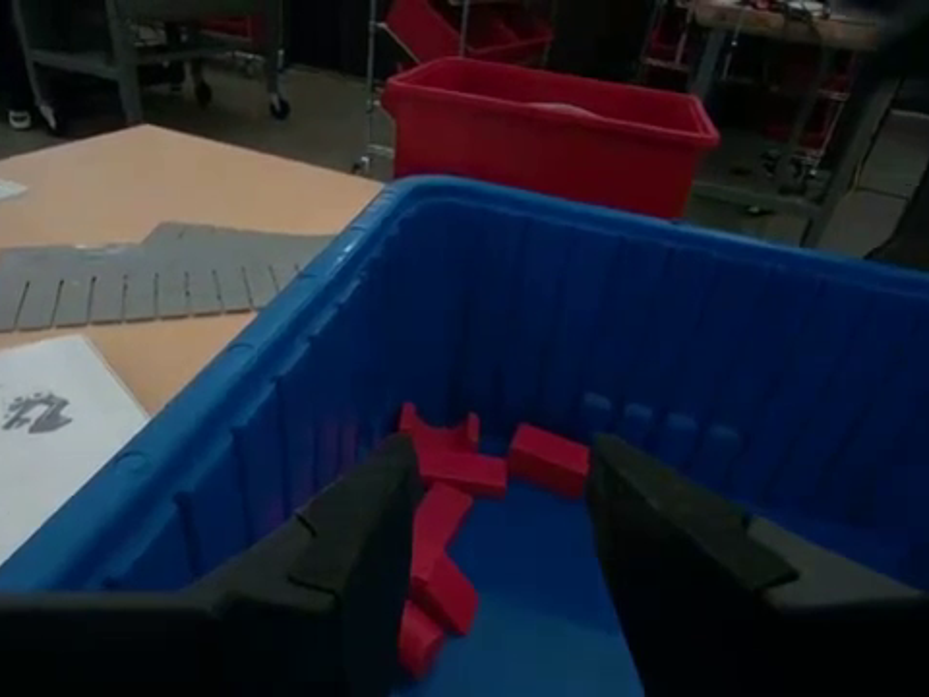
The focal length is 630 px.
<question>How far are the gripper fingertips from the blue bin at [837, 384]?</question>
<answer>0.317 m.</answer>
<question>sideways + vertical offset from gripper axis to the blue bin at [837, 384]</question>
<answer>Right 0.208 m / down 0.080 m.</answer>
